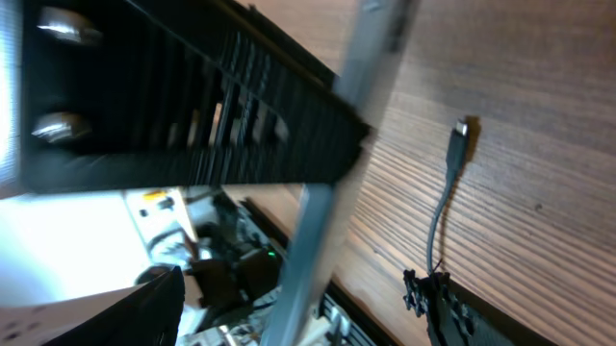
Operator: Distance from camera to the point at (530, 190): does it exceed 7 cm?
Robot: Yes.
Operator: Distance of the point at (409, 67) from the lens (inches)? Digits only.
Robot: 7.9
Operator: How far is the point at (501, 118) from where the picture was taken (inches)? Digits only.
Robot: 6.6
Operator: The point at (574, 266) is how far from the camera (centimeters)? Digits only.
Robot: 16.3
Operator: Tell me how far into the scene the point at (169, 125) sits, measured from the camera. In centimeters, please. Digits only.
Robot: 7.0
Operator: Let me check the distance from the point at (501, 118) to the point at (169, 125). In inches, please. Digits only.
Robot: 6.6
